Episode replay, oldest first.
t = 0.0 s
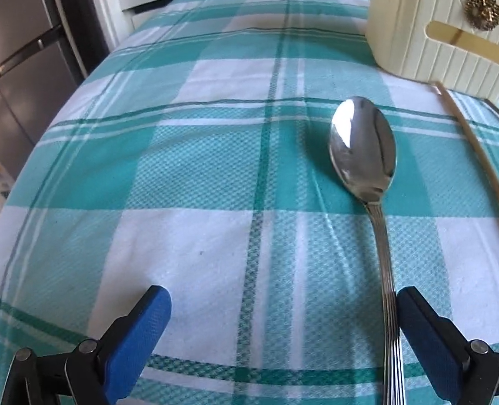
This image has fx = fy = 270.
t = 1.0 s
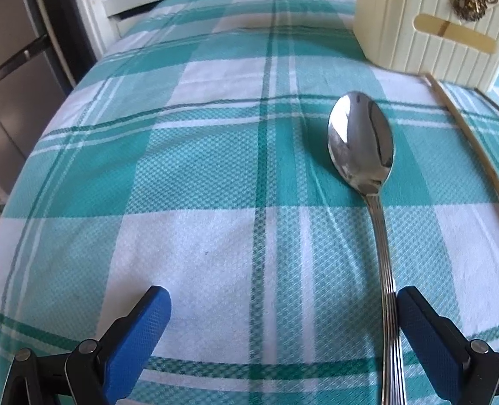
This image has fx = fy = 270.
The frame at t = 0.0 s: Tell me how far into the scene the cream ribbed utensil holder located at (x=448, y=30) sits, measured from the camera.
Approx. 14.6 centimeters

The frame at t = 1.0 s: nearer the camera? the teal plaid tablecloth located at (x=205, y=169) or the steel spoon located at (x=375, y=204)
The steel spoon

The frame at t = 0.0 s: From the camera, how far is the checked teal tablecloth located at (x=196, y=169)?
Approx. 15.7 centimeters

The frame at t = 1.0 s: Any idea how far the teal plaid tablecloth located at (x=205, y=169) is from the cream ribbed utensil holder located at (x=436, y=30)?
Approx. 23.1 centimeters

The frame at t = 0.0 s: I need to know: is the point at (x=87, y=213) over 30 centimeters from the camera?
No

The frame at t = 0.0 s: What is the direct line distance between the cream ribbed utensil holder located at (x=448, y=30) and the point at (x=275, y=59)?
Approx. 16.6 centimeters

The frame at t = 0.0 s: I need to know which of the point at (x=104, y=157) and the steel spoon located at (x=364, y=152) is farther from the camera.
The point at (x=104, y=157)

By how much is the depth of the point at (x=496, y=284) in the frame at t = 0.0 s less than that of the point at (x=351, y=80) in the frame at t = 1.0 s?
10.8 centimeters

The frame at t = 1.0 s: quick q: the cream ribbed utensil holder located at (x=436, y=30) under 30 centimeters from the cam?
Yes

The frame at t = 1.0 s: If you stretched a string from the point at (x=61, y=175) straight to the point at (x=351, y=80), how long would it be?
Approx. 24.9 centimeters

